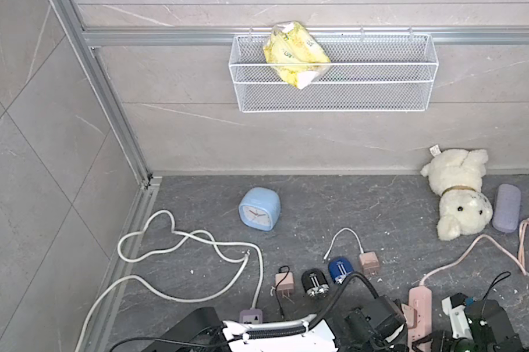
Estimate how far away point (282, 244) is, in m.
1.079
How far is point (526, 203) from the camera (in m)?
1.168
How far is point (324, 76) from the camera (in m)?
0.906
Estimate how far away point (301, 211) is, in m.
1.151
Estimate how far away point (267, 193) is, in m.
1.064
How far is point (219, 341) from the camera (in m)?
0.494
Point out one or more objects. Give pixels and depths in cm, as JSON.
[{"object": "black electric shaver", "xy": [315, 284], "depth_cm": 96.5}, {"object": "cream teddy bear", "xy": [464, 207], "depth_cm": 105.1}, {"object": "yellow wet wipes pack", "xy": [291, 47], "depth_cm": 88.2}, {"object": "white power cable", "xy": [218, 245], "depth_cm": 106.4}, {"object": "lavender oval case", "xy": [507, 216], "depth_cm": 109.6}, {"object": "white wire mesh basket", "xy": [391, 70], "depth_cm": 91.9}]
